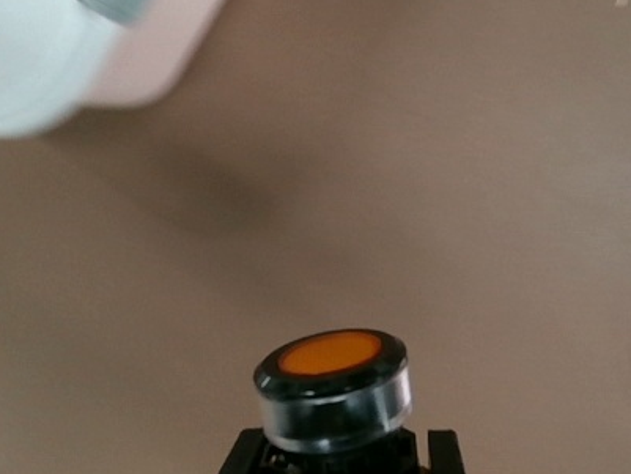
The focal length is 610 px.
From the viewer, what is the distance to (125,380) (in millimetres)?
455

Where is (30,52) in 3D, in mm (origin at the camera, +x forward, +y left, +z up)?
(276, 121, 79)

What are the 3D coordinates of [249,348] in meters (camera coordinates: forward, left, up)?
(0.433, 0.045, -0.078)

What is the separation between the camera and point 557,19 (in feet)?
1.203

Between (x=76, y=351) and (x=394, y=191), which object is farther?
(x=76, y=351)

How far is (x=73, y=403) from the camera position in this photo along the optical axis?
1.528ft

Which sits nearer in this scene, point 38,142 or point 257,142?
point 257,142

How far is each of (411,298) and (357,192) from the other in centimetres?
7.9

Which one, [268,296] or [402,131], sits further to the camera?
[268,296]

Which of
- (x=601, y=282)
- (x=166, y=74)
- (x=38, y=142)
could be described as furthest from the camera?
(x=38, y=142)

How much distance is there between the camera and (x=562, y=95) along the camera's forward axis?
0.371m

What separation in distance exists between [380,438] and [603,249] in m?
0.303

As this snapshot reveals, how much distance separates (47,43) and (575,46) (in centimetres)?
29.4

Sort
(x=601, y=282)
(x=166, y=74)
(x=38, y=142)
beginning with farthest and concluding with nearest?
1. (x=38, y=142)
2. (x=166, y=74)
3. (x=601, y=282)

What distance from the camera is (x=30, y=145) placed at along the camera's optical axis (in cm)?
45.1

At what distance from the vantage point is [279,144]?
16.25 inches

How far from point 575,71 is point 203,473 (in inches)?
14.83

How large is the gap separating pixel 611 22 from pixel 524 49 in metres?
0.055

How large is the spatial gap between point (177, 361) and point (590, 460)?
0.968 ft

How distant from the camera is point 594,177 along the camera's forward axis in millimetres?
373

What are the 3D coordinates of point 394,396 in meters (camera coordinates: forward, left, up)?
(0.131, -0.017, -0.035)

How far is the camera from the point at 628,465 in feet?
1.270

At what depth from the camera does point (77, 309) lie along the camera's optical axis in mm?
456
